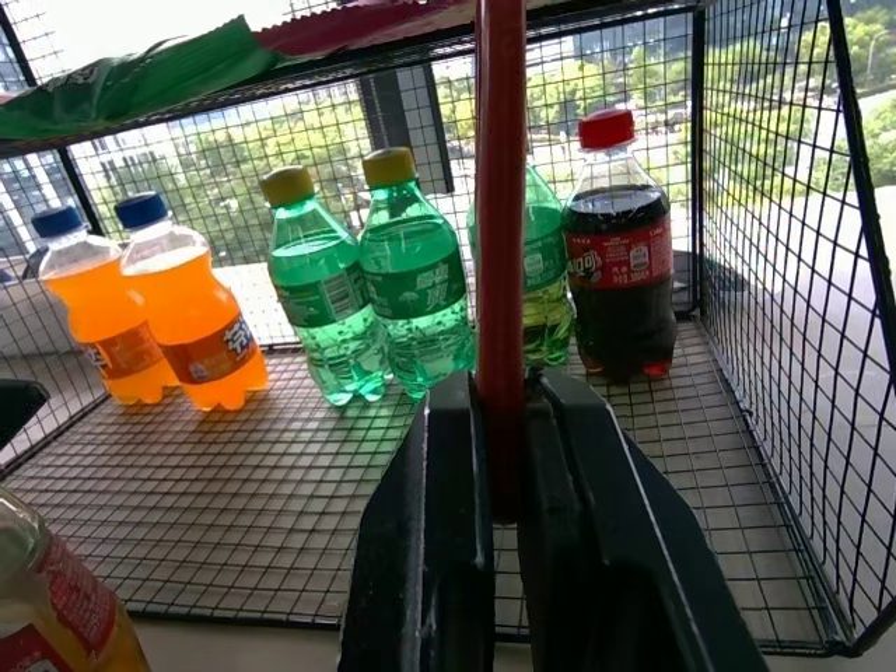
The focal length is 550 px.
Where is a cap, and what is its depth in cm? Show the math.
Location: (605, 129)
Endpoints: (578, 129), (633, 129)
Apparent size = 633 - 578 = 55 px
Actual size ≈ 2.9 cm
Depth = focal length · actual size / apparent size = 550 · 2.9 / 55 = 29.0 cm
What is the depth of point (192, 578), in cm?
26.6
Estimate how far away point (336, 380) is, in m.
0.38
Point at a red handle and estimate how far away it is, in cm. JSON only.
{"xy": [493, 178], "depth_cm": 7.4}
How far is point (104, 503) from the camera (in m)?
0.34
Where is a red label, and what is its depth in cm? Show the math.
Location: (633, 258)
Endpoints: (568, 266), (671, 247)
Apparent size = √((671 - 568)² + (266 - 247)²) = 105 px
Actual size ≈ 5.7 cm
Depth = focal length · actual size / apparent size = 550 · 5.7 / 105 = 29.9 cm
